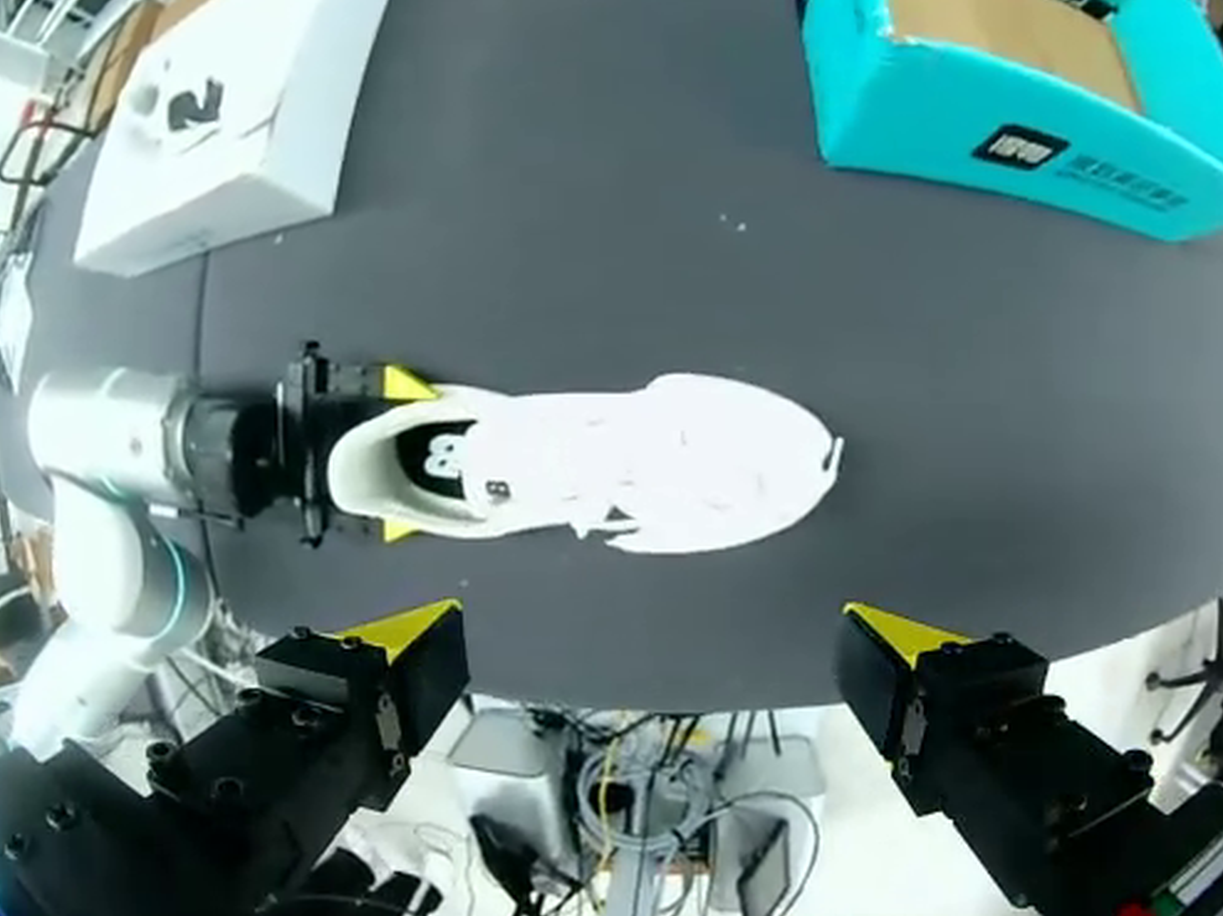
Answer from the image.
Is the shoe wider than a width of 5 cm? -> Yes
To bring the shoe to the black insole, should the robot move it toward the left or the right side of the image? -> Left
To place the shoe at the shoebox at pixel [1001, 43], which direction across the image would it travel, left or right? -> Right
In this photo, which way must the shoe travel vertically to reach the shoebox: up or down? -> Up
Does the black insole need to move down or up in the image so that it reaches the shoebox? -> Up
